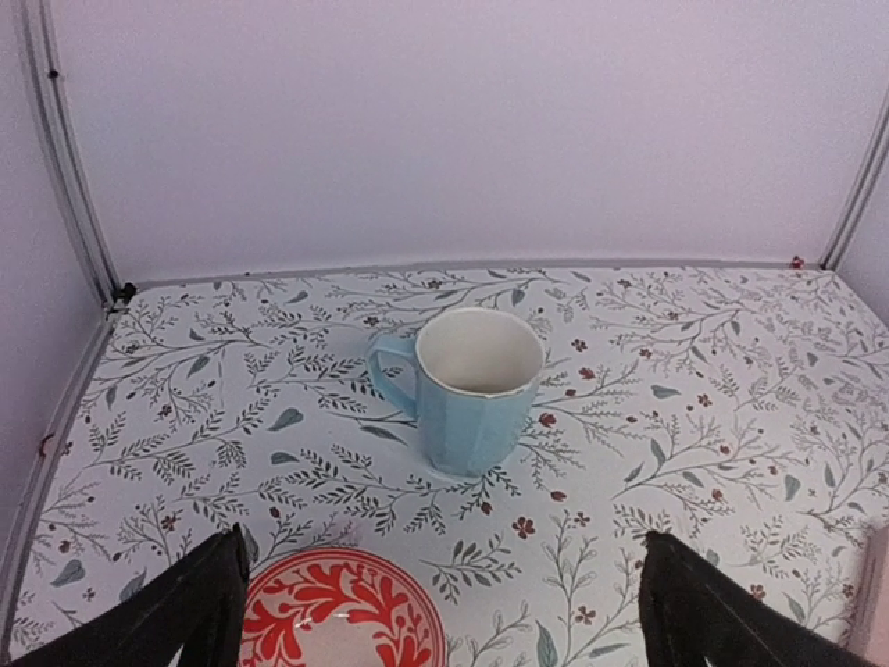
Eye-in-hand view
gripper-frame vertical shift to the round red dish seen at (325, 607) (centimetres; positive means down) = +17.4
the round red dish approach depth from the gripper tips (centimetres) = 8.8
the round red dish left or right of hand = left
